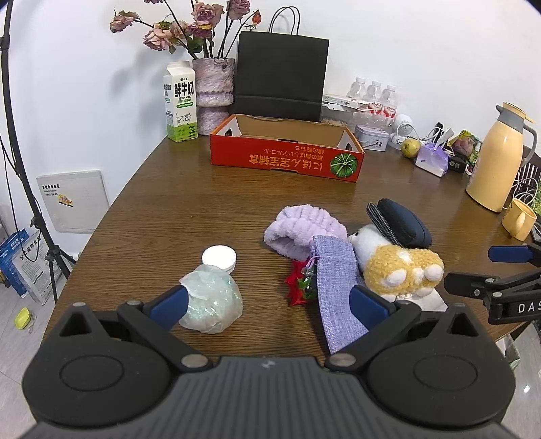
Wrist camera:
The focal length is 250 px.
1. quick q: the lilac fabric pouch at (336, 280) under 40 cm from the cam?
Yes
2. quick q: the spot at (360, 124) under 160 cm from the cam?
Yes
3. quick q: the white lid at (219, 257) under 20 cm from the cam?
No
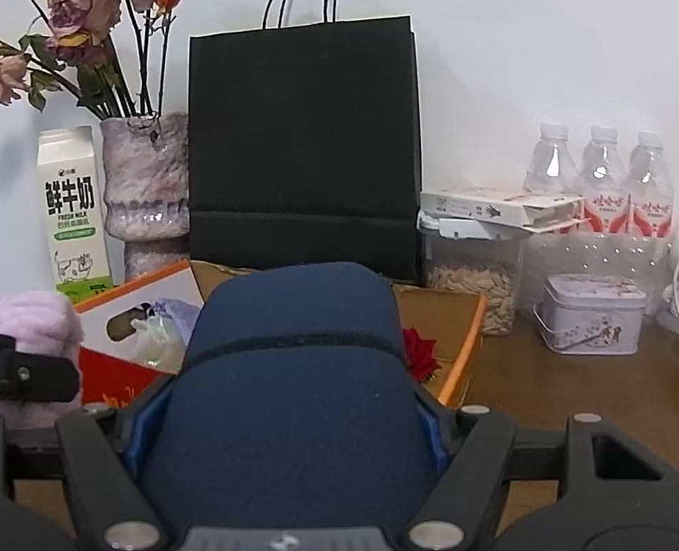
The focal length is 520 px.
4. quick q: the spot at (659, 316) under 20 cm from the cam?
No
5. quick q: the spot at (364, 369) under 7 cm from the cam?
No
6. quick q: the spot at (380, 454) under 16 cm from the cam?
Yes
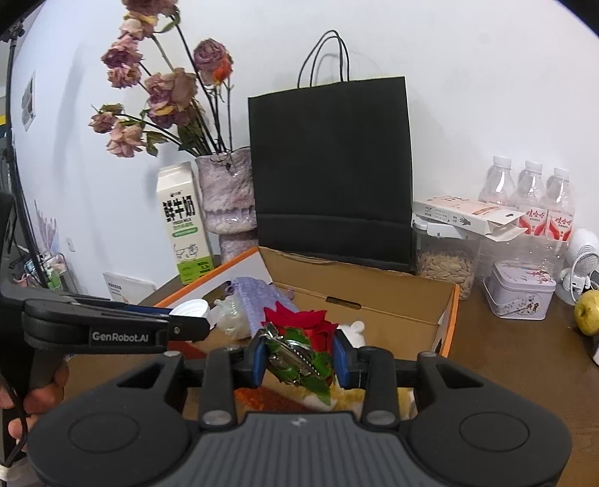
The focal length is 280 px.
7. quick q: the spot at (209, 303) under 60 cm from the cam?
Yes
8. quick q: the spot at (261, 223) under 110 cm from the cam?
Yes
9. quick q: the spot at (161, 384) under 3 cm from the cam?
No
